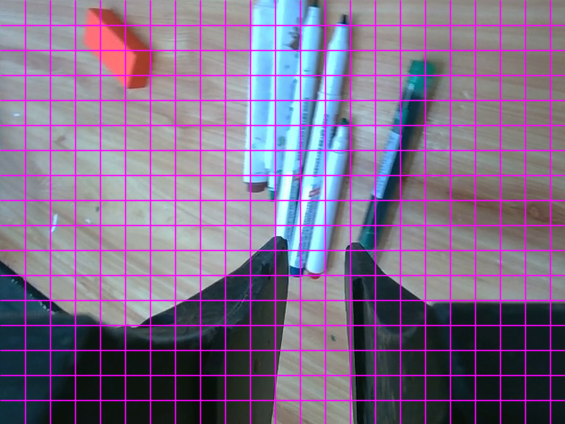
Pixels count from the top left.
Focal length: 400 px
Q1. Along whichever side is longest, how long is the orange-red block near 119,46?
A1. About 5.5 cm.

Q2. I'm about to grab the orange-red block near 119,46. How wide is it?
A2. Looks like 2.9 cm.

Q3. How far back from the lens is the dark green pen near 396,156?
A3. Roughly 16.6 cm from the viewpoint.

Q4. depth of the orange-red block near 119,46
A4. Close to 23.5 cm.

